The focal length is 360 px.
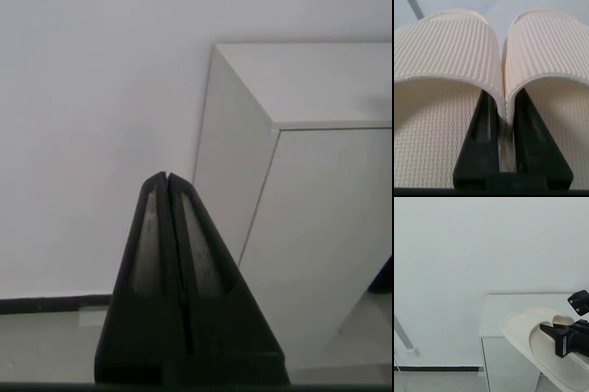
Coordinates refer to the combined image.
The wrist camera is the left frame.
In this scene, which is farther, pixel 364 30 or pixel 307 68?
pixel 364 30

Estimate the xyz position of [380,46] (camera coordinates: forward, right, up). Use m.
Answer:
(0.581, 0.271, 0.224)

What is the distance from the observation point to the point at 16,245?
745mm

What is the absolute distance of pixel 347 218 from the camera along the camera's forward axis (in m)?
0.462

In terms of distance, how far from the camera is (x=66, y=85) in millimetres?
542

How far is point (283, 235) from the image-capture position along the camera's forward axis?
457mm

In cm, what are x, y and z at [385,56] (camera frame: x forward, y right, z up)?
(54.0, 25.8, 19.2)

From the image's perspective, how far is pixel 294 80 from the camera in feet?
1.453

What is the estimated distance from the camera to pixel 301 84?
43.2 cm

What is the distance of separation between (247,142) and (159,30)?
0.230 m

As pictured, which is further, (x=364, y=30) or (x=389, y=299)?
(x=389, y=299)

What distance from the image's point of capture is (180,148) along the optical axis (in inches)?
26.33

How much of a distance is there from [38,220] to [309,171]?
554mm

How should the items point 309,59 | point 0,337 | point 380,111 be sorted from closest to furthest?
point 380,111 → point 309,59 → point 0,337

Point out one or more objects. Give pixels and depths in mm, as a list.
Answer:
- cabinet (313, 218): 446 mm

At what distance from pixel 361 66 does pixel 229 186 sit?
22.8 centimetres

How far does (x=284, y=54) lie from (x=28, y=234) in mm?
600

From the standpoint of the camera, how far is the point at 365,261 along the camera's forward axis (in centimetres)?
54.5
